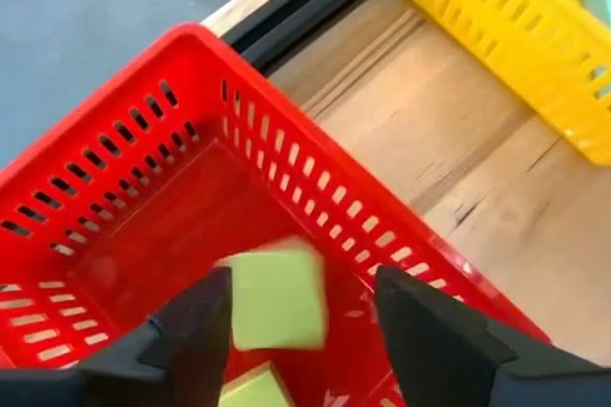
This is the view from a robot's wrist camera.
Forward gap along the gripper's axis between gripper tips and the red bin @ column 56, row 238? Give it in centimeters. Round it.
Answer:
5 centimeters ahead.
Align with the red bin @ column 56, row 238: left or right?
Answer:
Left, I think.
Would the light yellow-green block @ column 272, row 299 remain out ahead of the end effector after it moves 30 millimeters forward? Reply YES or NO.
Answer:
NO
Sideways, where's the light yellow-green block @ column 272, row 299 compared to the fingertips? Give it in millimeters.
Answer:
It comes to 10 millimeters left.
